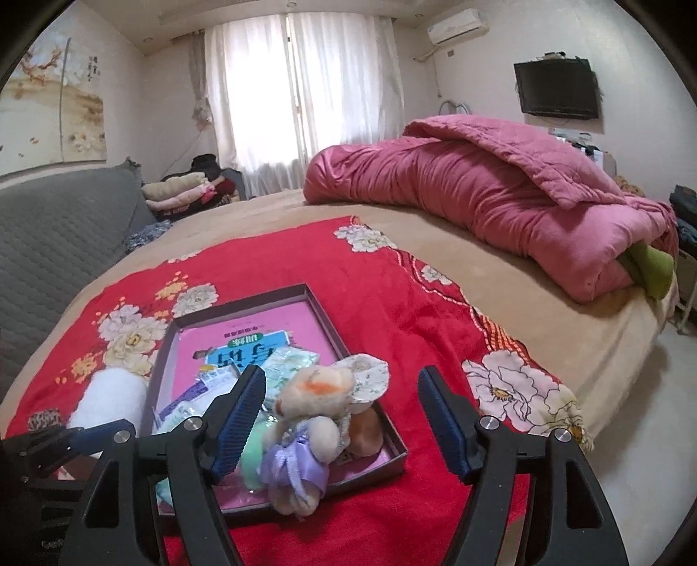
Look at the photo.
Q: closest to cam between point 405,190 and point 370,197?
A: In the depth comparison of point 405,190 and point 370,197, the closer one is point 405,190.
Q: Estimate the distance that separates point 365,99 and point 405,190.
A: Measured in 3D, the distance from point 365,99 to point 405,190 is 247.1 cm.
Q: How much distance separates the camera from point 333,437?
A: The camera sees point 333,437 at a depth of 13.5 cm.
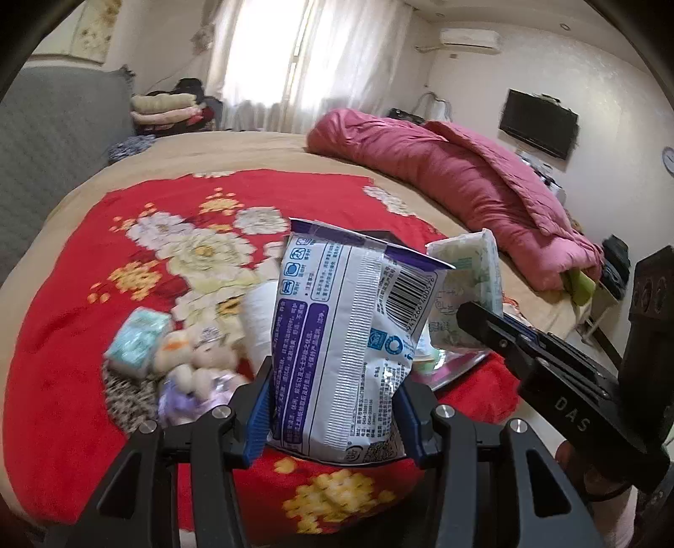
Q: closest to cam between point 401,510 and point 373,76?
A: In the depth comparison of point 401,510 and point 373,76, the closer one is point 401,510.
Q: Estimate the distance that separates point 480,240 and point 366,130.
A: Measured in 3D, the distance from point 480,240 to point 366,130 is 113.7 cm.
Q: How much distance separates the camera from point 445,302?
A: The camera sees point 445,302 at a depth of 16.6 cm.
